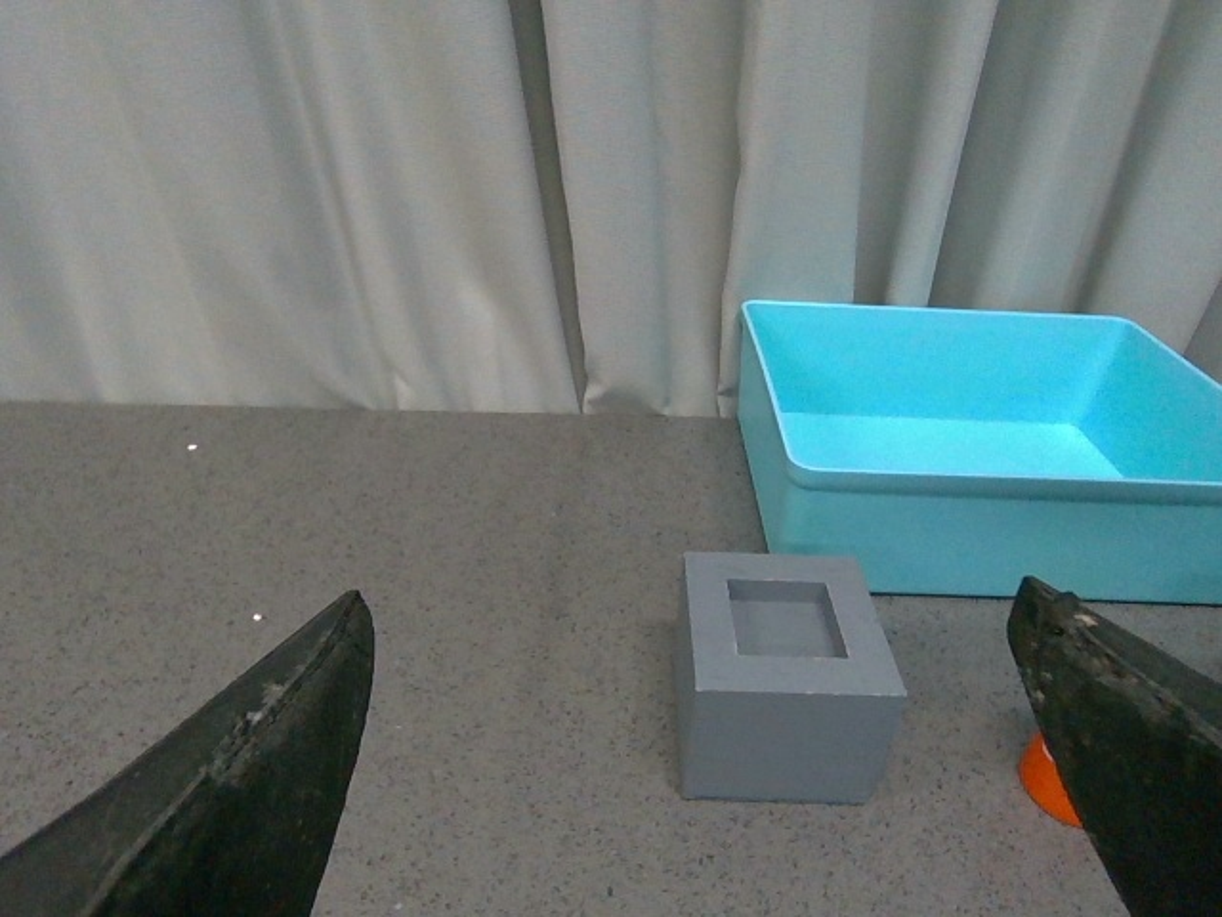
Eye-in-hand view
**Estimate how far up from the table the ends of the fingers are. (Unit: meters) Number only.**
0.266

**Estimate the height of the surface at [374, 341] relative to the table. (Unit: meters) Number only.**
0.065

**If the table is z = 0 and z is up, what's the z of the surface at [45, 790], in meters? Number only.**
0.000

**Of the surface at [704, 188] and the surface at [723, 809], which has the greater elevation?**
surface at [704, 188]

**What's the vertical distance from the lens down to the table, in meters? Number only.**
0.338

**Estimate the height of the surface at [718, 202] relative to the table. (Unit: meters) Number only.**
0.180

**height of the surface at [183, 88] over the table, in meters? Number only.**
0.251

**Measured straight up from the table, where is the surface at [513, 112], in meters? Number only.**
0.244

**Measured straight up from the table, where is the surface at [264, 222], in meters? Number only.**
0.160

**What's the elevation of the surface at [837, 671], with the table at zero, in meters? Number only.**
0.081

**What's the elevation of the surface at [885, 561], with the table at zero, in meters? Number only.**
0.034

